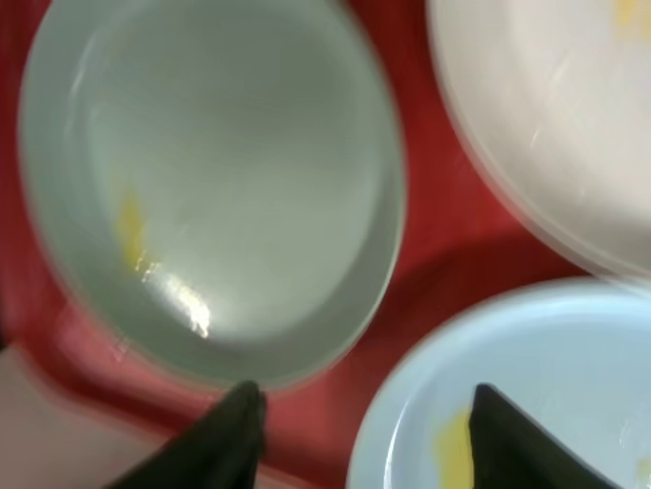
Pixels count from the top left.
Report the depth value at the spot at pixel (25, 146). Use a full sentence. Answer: From where the picture was taken, the spot at pixel (25, 146) is about 221 millimeters away.
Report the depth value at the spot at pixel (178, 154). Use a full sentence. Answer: From where the picture was taken, the spot at pixel (178, 154) is about 213 millimeters away.
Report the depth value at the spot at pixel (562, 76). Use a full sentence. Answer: From where the picture was taken, the spot at pixel (562, 76) is about 135 millimeters away.
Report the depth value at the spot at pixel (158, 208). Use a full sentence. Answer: From where the picture was taken, the spot at pixel (158, 208) is about 226 millimeters away.
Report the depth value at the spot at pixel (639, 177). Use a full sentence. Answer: From where the picture was taken, the spot at pixel (639, 177) is about 134 millimeters away.
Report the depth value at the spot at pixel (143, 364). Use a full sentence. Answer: From where the picture was taken, the spot at pixel (143, 364) is about 261 millimeters away.
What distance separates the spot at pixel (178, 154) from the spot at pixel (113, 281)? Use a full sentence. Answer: The straight-line distance between the spot at pixel (178, 154) and the spot at pixel (113, 281) is 78 millimeters.
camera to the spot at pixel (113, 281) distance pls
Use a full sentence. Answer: From where the picture was taken, the spot at pixel (113, 281) is about 237 millimeters away.
